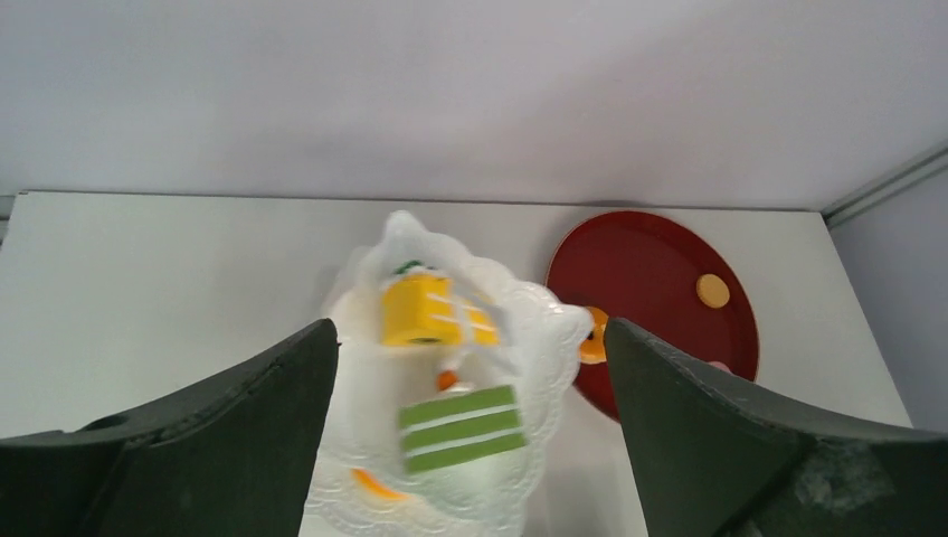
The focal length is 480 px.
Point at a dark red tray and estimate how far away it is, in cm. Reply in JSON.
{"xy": [629, 262], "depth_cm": 65.2}
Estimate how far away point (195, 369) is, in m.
0.48
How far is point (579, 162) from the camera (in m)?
0.58
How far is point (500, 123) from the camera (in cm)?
49.9
